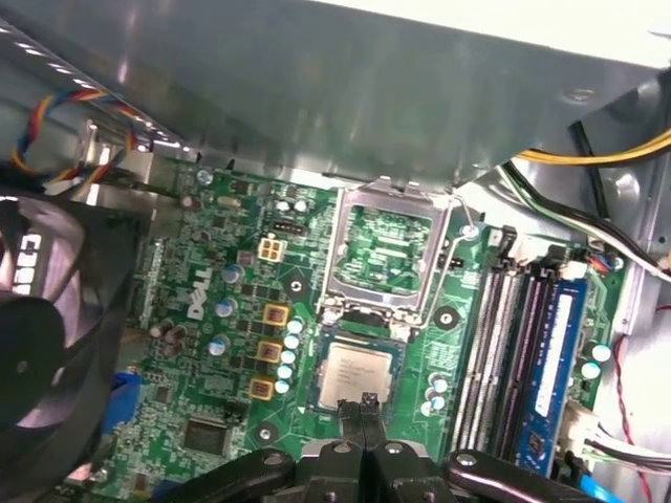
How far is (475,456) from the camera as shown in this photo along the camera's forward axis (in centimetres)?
10.6

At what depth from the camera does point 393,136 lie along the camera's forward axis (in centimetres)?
12.5

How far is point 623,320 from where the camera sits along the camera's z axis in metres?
0.208

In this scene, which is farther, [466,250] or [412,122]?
[466,250]

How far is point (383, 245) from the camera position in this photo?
20.3cm

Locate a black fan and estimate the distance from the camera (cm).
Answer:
(52, 315), 11.8 cm

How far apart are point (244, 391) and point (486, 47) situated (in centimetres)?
18.6

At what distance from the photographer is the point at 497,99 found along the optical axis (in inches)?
3.30

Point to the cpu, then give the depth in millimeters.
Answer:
(355,375), 196 millimeters

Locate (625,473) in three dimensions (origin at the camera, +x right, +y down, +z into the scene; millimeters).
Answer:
(147, 110, 209)

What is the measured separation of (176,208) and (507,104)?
15.9cm

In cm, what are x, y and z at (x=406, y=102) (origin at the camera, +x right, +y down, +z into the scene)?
(1.6, -3.6, 9.6)

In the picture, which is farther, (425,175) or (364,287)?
(364,287)

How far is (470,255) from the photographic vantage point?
0.662 feet

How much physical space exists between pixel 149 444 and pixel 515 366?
18.4cm

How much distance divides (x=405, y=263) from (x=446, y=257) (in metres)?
0.020

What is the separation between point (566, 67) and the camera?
0.219 ft

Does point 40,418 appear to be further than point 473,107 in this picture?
Yes

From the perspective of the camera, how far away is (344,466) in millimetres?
99

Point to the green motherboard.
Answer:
[211, 315]
